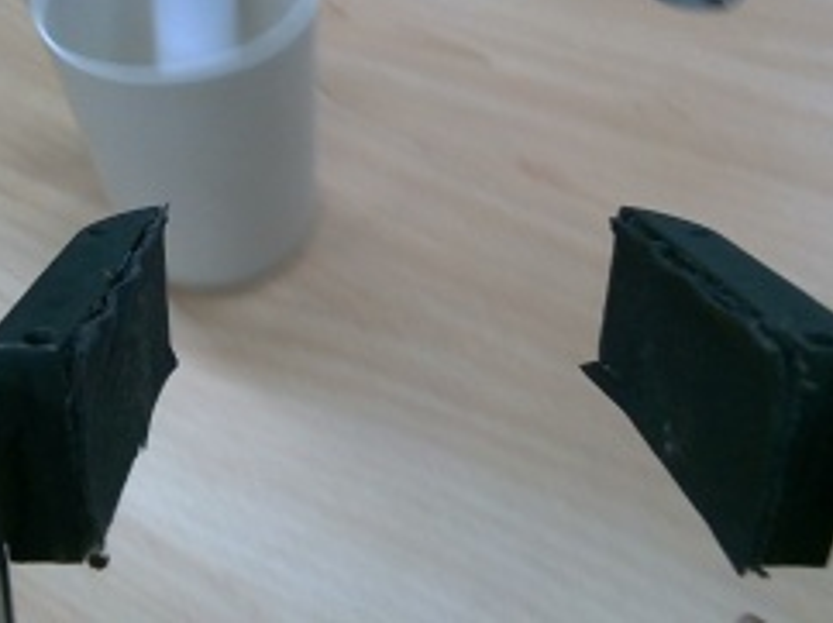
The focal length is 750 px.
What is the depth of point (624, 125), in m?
0.296
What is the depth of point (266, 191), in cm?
23.2
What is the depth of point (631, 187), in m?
0.275
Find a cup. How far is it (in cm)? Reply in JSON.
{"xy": [197, 125], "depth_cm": 20.6}
